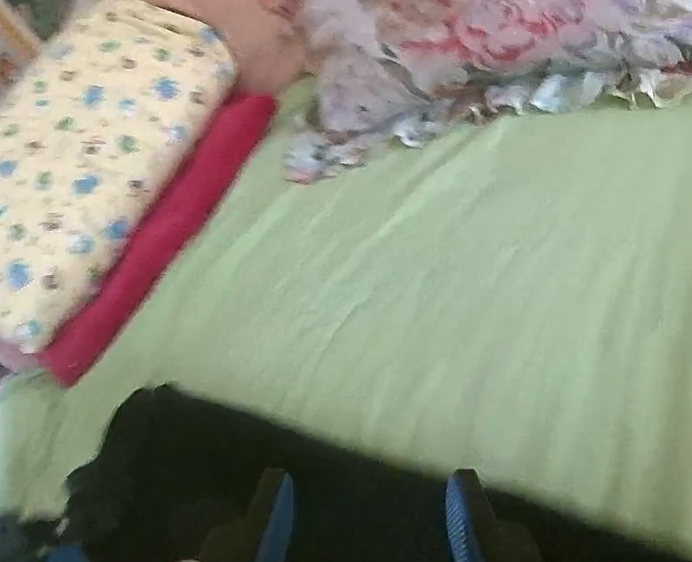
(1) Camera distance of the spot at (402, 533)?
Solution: 170 millimetres or so.
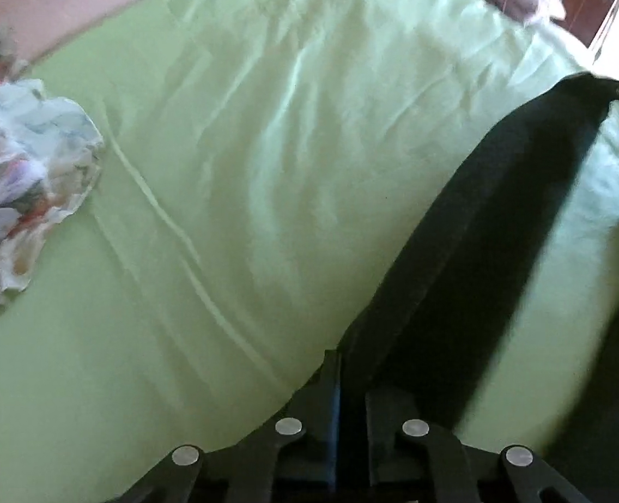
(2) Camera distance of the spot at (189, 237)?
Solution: 177 millimetres or so.
